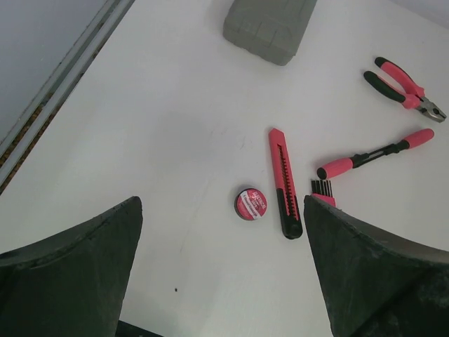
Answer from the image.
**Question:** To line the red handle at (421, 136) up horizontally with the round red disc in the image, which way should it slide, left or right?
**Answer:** left

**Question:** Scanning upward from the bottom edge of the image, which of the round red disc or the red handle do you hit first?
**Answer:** the round red disc

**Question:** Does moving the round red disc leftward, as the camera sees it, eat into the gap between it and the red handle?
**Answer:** no

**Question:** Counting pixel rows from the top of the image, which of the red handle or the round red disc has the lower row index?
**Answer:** the red handle

